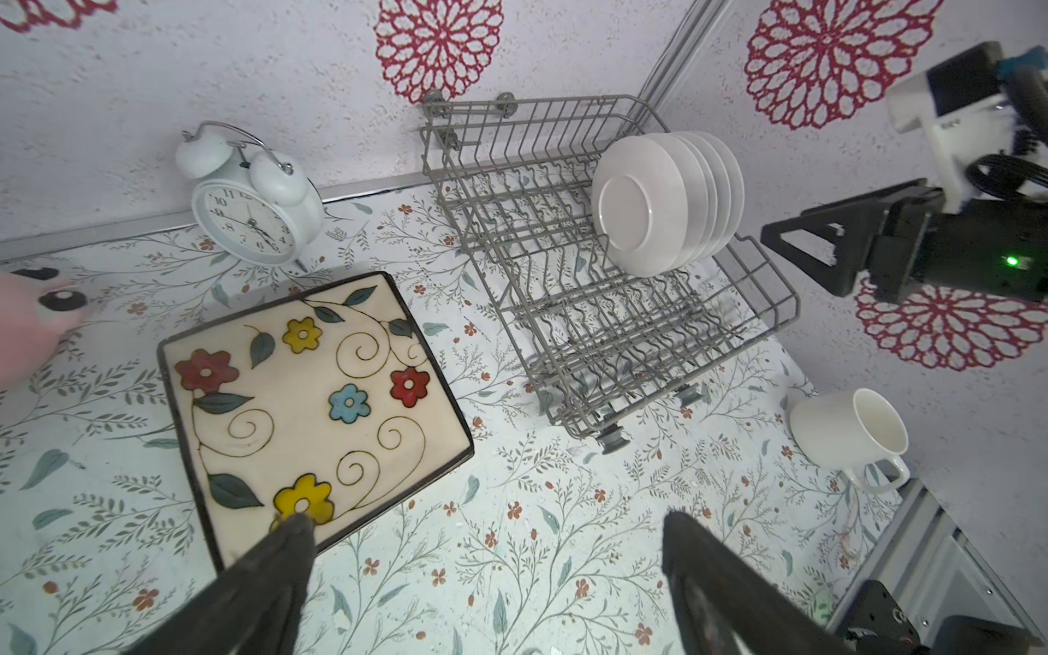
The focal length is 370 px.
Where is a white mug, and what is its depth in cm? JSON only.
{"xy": [846, 426], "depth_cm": 47.3}
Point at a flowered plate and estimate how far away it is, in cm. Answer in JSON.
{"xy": [322, 424], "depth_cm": 33.2}
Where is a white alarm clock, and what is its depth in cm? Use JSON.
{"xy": [256, 198], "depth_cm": 34.2}
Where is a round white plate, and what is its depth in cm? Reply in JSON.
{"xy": [638, 198], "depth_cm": 47.9}
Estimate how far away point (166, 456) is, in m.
0.33
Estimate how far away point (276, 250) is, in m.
0.41
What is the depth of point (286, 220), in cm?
36.1
